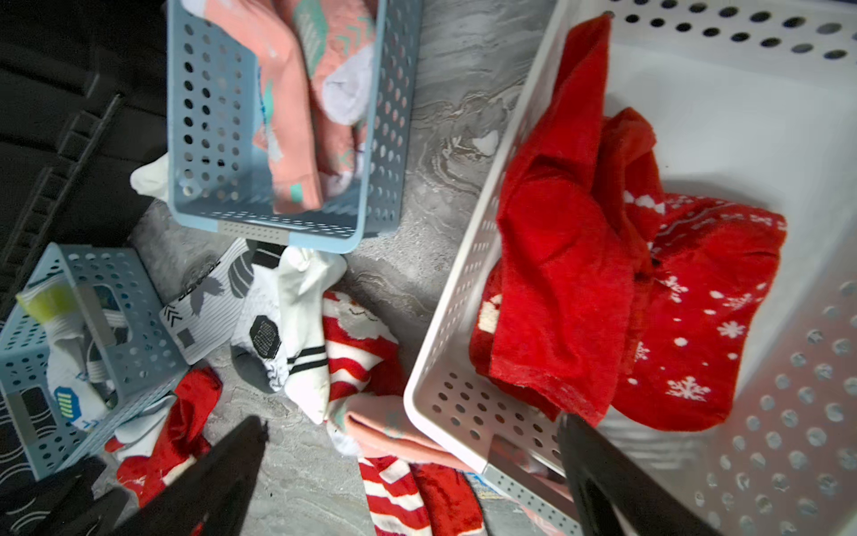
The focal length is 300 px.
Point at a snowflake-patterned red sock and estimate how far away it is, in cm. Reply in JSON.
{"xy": [718, 240], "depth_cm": 17.6}
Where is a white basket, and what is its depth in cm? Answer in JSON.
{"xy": [748, 108], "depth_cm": 19.2}
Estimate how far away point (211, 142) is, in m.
0.304
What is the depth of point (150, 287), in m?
0.421
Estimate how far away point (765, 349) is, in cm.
19.6
